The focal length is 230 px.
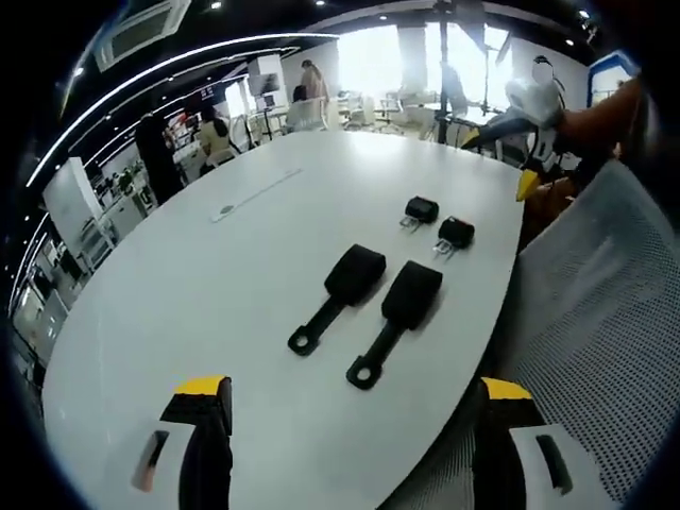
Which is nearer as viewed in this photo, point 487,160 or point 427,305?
point 427,305

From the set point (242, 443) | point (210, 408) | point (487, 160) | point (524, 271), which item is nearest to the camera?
point (210, 408)

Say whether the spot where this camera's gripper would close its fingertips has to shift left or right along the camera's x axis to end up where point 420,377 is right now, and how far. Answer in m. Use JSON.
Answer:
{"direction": "right", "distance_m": 0.066}

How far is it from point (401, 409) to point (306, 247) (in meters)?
0.251

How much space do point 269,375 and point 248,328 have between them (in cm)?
6.6

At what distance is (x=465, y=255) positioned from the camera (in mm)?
300

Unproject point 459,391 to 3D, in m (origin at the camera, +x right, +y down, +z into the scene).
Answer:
(0.109, 0.121, 0.180)

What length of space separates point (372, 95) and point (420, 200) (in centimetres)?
405.8

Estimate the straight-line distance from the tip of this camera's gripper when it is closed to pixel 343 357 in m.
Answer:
0.106

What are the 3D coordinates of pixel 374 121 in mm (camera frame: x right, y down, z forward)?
(452, -2687, 3443)

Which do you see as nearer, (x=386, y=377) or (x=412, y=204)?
(x=386, y=377)

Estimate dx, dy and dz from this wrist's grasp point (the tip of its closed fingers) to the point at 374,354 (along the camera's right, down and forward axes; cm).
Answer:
(2.1, 2.7, 9.8)

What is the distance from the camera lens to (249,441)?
0.155 meters

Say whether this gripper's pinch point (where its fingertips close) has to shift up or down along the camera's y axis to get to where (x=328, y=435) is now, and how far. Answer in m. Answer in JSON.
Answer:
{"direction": "down", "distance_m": 0.092}

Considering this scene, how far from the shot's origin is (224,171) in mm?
638

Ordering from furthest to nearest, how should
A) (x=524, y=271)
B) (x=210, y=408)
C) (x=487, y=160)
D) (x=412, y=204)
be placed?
(x=487, y=160)
(x=412, y=204)
(x=524, y=271)
(x=210, y=408)

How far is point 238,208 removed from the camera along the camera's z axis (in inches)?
17.14

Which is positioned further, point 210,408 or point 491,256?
point 491,256

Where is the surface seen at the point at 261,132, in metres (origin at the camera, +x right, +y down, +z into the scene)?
(-1.333, -2.083, 2.771)

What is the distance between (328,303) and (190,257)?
0.923 feet

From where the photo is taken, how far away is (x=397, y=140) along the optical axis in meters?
0.717

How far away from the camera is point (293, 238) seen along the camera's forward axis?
1.137 ft

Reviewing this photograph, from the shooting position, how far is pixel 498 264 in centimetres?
28.5

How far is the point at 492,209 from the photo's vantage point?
1.250 ft

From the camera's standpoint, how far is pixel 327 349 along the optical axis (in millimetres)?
224

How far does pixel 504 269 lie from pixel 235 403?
15.25 inches

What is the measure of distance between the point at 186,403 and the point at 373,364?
0.174 m
